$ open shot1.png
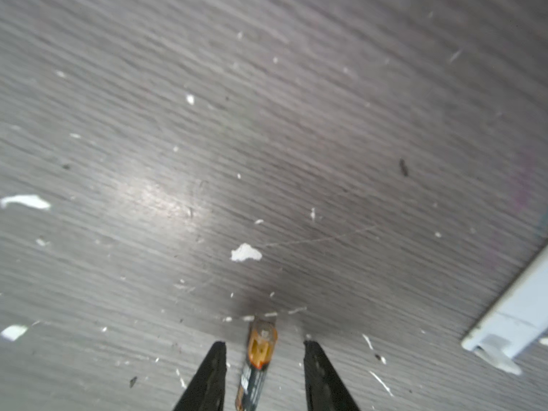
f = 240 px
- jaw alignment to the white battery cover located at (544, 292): Right 10.6 cm, up 2.2 cm
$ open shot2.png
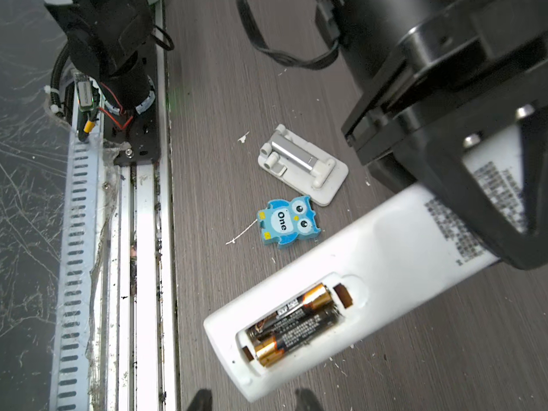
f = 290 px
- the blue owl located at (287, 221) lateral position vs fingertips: Right 4.1 cm
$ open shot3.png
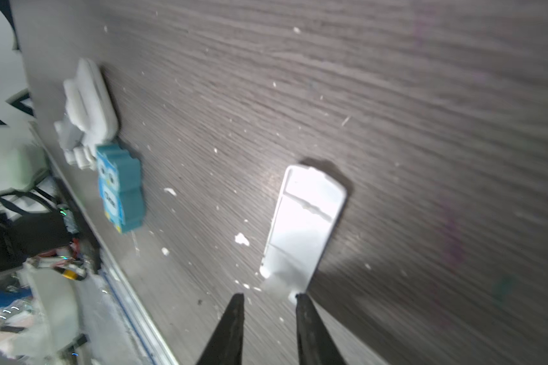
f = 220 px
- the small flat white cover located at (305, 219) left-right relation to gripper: Right
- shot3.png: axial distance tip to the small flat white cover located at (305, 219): 1.5 cm
